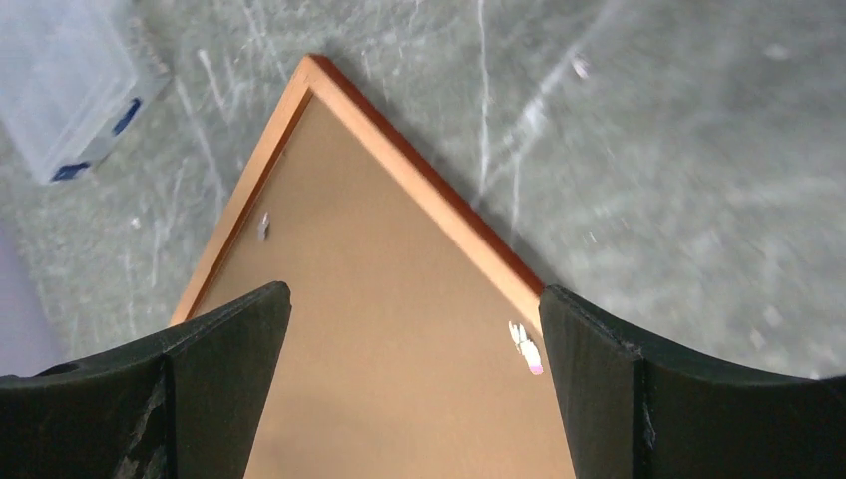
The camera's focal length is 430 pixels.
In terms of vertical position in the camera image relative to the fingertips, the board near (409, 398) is further down.
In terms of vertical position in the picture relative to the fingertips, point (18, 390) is further down.
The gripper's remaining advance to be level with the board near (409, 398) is 0.036 metres.
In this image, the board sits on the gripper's left.
